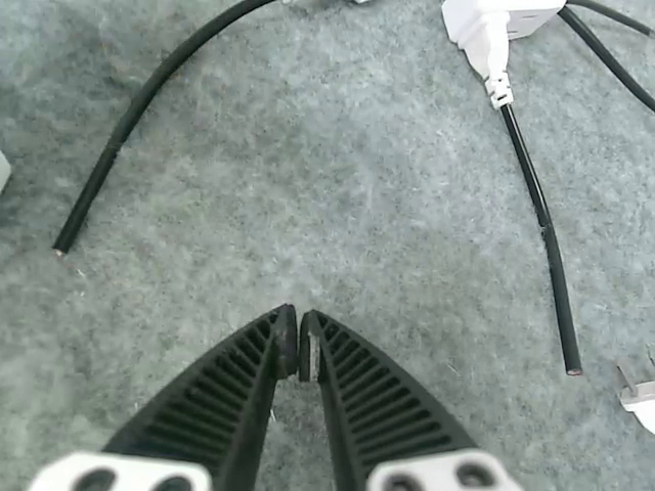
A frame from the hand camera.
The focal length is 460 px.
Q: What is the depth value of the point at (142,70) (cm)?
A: 17 cm
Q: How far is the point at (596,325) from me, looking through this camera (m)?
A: 0.20 m
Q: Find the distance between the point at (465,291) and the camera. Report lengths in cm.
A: 18 cm
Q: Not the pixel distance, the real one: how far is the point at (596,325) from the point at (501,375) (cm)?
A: 6 cm
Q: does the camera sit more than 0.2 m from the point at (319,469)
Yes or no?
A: no
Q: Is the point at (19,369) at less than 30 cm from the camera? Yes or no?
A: yes
